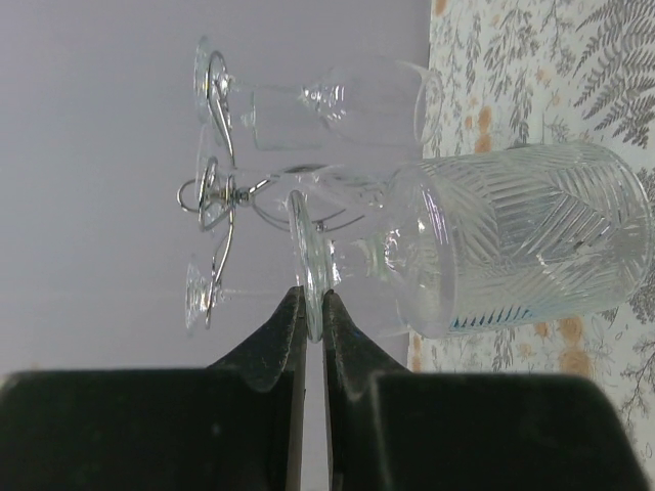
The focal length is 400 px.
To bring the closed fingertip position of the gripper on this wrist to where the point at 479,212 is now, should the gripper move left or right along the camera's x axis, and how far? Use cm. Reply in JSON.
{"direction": "right", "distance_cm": 5.0}

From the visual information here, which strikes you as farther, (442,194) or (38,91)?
(38,91)

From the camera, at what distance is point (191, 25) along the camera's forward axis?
630 millimetres

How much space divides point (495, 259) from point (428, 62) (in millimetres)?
680

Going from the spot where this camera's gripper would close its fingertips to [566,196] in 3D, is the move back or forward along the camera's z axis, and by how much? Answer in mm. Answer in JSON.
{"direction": "back", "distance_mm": 23}

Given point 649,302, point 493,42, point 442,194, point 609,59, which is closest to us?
point 442,194

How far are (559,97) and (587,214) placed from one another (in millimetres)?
344

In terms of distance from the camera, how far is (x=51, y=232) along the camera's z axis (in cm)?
62.3

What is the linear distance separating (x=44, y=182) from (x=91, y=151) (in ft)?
0.279

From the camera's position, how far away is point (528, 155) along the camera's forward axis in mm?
139

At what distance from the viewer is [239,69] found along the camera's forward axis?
65.3 cm

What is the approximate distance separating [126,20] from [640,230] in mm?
717

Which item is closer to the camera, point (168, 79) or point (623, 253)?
point (623, 253)

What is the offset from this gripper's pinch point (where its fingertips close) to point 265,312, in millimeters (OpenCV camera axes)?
(-93, 93, 556)

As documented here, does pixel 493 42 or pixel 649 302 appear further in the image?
pixel 493 42

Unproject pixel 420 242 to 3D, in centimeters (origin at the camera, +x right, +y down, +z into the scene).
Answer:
(3.3, -0.2, 13.0)

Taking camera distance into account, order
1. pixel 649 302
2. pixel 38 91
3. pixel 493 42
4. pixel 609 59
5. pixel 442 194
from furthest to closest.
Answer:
pixel 38 91, pixel 493 42, pixel 609 59, pixel 649 302, pixel 442 194

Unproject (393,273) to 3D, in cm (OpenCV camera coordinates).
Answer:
(2.6, 0.9, 14.2)

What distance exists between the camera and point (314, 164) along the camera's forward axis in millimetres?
683

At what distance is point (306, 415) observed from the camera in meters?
0.740

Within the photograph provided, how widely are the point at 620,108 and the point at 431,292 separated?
326mm

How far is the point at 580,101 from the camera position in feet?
1.222

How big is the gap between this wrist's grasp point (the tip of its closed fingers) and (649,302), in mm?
304

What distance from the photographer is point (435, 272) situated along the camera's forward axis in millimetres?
126

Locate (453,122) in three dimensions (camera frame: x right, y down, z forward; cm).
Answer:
(20.1, -19.0, 59.8)

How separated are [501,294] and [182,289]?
2.028ft

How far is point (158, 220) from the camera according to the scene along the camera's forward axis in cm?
65.1
